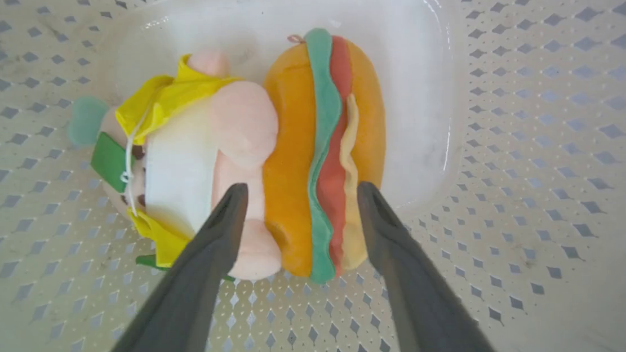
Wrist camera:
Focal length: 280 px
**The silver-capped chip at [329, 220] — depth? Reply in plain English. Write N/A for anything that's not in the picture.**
N/A

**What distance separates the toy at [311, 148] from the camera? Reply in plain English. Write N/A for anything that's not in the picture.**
Somewhere near 12.6 centimetres.

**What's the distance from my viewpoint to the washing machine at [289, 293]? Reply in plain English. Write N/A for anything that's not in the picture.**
N/A

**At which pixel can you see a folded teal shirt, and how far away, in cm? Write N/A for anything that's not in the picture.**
N/A

